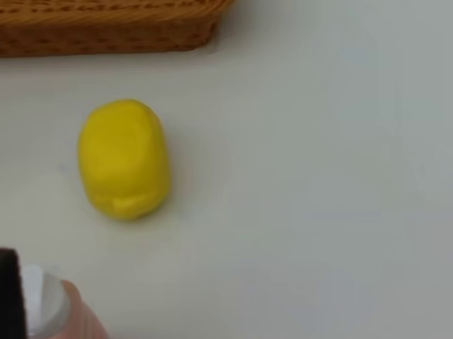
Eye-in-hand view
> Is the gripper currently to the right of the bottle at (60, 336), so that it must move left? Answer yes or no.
Yes.
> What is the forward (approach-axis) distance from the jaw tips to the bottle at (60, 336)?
13.9 cm.
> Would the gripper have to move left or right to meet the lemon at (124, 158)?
Left.
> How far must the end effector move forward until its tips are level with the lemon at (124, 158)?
26.8 cm.
